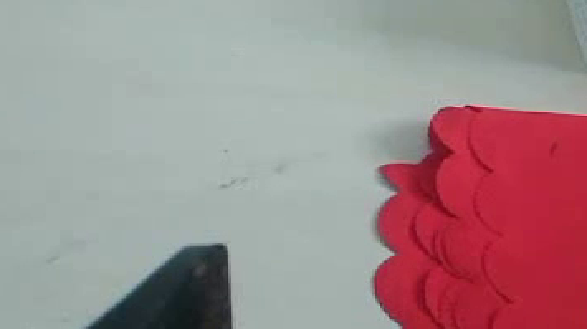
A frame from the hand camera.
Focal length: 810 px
Operator: lateral offset of the red cloth at <500, 227> from the gripper fingers in m?
Robot: Right: 0.037 metres
Operator: Estimate how much forward motion is left before the fingertips draw level with the red cloth at <500, 227>. I need it in m.
Robot: Around 0.221 metres
